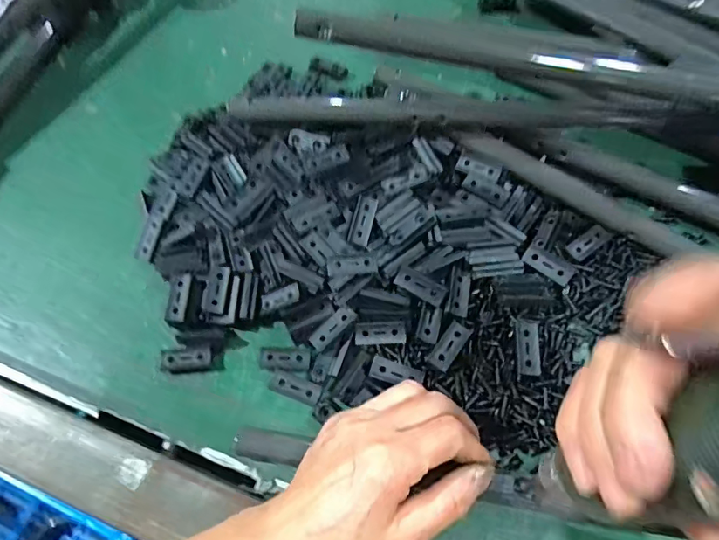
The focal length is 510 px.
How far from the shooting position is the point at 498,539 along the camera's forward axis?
0.299 m

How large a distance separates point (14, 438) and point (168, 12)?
41.1cm

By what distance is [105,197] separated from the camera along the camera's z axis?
42.1cm

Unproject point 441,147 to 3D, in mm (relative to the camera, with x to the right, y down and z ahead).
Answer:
(63, -94, 398)

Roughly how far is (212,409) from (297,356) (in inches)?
2.66

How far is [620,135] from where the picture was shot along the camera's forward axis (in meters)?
0.423

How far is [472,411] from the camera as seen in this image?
1.071 ft

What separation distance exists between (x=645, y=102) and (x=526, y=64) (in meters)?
0.101

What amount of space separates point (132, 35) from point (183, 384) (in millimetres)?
359

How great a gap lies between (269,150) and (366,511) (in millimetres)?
272

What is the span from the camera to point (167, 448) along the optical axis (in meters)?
0.344

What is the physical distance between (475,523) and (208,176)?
0.301m

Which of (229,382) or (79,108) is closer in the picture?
(229,382)

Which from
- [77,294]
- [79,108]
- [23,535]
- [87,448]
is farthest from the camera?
[23,535]

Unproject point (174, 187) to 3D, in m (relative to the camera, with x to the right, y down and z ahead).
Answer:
(-0.144, -0.064, 0.397)

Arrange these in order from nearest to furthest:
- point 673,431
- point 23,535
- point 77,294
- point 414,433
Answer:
point 673,431, point 414,433, point 77,294, point 23,535

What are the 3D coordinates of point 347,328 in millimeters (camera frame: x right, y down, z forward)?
(-8, 39, 346)

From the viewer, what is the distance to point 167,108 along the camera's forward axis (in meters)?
0.465

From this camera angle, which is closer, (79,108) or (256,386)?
(256,386)

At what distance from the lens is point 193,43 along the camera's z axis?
49.3 cm

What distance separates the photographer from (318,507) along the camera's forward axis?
0.253 metres

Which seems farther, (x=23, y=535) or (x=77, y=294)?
(x=23, y=535)

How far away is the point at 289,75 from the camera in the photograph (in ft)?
1.518
